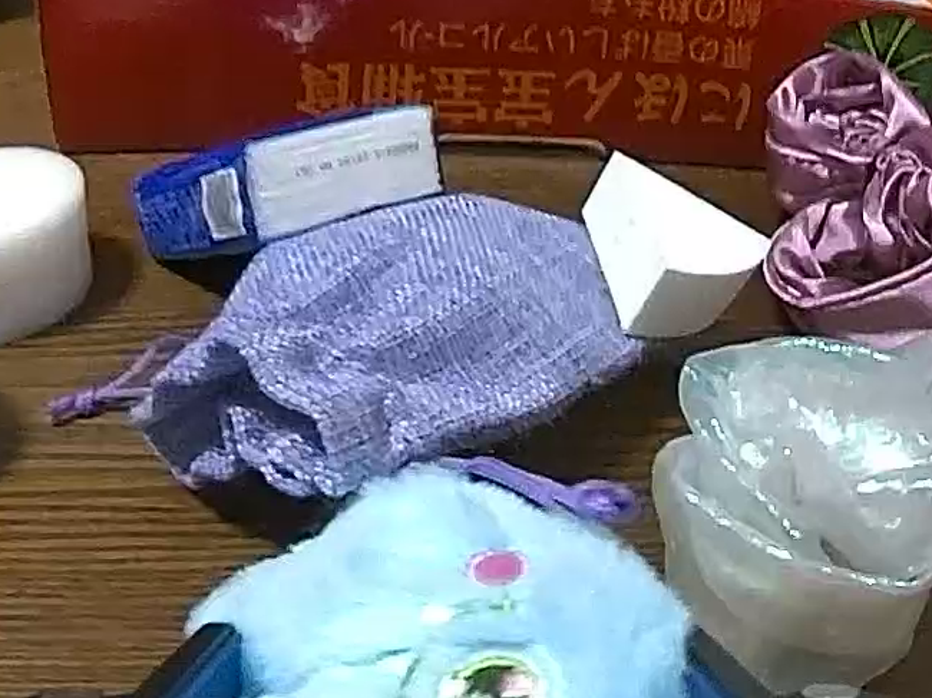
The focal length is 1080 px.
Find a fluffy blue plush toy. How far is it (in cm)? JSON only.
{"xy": [460, 619], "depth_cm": 13.4}
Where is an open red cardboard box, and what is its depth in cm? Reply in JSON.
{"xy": [502, 59], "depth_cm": 33.7}
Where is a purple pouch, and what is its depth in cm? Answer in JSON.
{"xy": [389, 331], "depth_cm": 20.0}
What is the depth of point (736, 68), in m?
0.34
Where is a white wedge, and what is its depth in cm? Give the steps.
Location: (663, 265)
Endpoints: (582, 215), (730, 303)
Apparent size = √((730 − 582)² + (303 − 215)²) = 172 px
True size ≈ 4.0 cm
Distance = focal length × true size / apparent size = 1080 × 4.0 / 172 = 25.1 cm
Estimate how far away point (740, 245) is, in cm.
24.1
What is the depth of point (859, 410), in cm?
16.3
